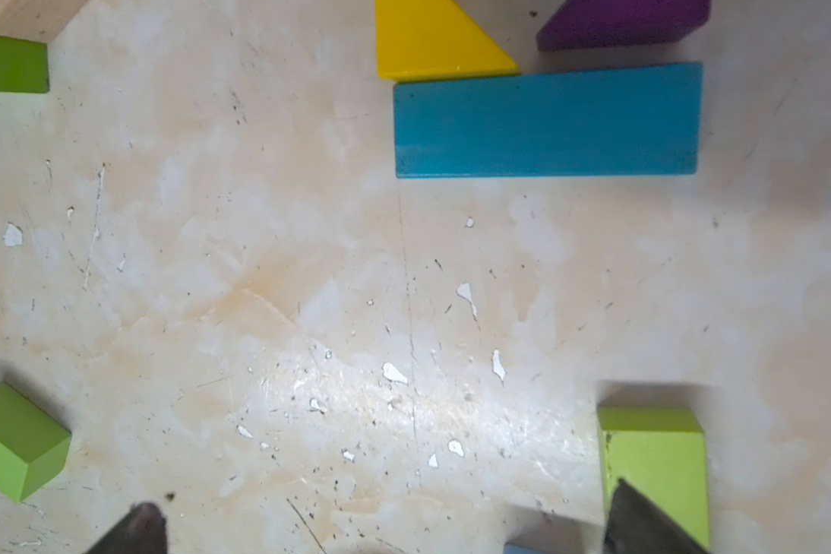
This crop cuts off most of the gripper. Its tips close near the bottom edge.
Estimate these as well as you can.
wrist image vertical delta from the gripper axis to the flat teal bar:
up 4.9 centimetres
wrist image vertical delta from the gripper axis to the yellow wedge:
up 7.5 centimetres
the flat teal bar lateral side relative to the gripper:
right
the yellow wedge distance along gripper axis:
9.8 centimetres
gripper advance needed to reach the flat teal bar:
9.2 centimetres
